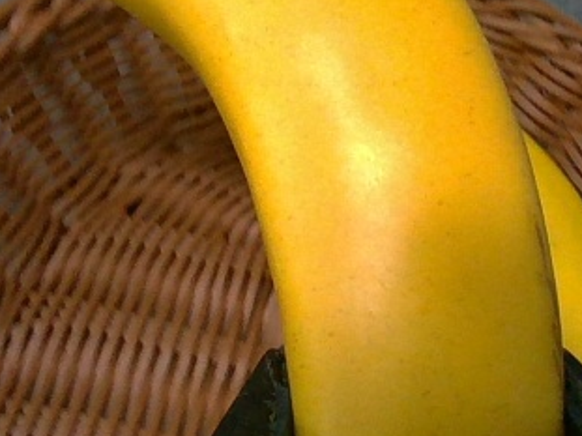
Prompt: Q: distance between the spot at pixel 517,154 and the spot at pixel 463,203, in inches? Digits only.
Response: 0.4

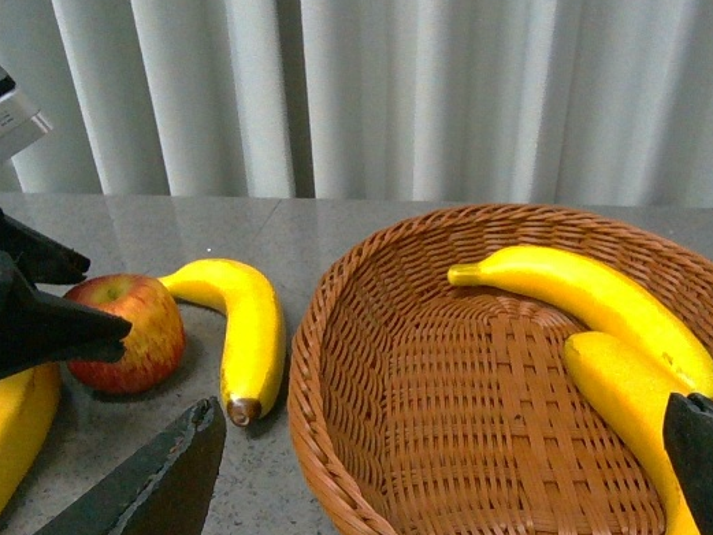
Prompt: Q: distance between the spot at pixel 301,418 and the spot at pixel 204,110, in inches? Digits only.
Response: 19.6

